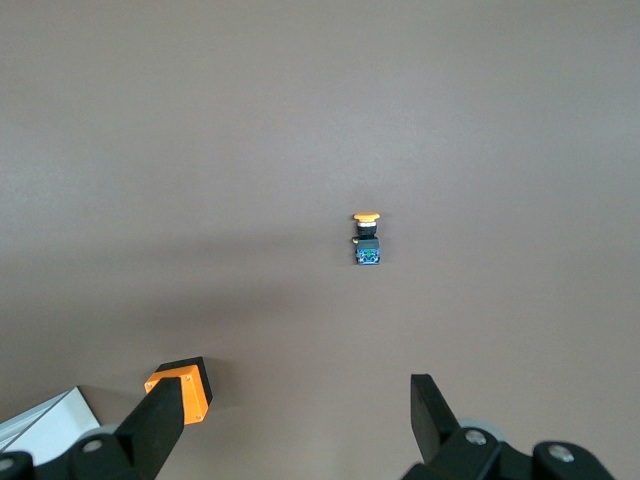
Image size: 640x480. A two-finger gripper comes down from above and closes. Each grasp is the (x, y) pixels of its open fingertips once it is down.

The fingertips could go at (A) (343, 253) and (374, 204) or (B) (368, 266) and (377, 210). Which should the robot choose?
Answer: B

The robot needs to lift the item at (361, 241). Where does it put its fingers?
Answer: [[347, 238], [382, 237]]

